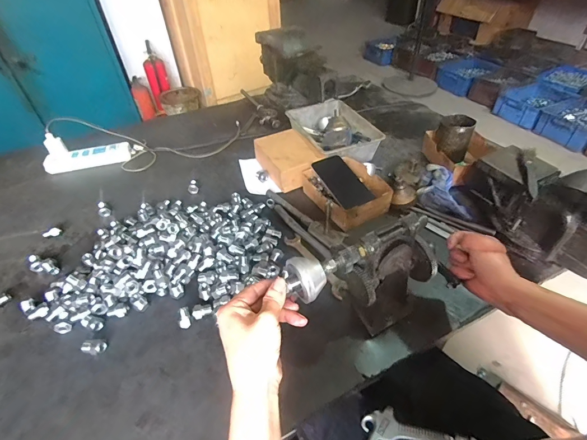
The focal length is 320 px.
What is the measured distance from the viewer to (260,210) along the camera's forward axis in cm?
70.9

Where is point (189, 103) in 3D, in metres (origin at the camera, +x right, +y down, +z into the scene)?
(-0.734, -0.825, 2.289)

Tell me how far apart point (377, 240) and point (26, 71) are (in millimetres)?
2085

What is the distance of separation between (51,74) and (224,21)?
3.383 feet

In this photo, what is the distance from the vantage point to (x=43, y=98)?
5.676ft

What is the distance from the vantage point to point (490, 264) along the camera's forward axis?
1.434 ft

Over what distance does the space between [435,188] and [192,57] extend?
6.558ft

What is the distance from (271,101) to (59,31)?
1490 mm

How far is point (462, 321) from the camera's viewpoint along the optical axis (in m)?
0.513

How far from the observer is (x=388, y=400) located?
1.855ft

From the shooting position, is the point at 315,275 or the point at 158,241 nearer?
the point at 315,275

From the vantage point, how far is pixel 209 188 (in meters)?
0.782

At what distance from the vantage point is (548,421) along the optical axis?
90.6 cm

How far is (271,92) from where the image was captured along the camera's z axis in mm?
1141

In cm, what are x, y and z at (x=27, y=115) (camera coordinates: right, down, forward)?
(-137.9, -54.4, 167.7)

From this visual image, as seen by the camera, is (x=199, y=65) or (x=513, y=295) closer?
(x=513, y=295)

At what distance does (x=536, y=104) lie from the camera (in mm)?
2155

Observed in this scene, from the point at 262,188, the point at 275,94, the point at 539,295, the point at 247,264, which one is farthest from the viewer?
the point at 275,94

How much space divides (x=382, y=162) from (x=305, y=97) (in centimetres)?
36.1

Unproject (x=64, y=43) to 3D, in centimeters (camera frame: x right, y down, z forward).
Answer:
(-127.6, -98.2, 180.6)

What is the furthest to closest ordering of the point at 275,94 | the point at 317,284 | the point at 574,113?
the point at 574,113
the point at 275,94
the point at 317,284

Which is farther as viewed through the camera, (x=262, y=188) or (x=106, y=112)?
(x=106, y=112)

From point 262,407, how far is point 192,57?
2.290 metres
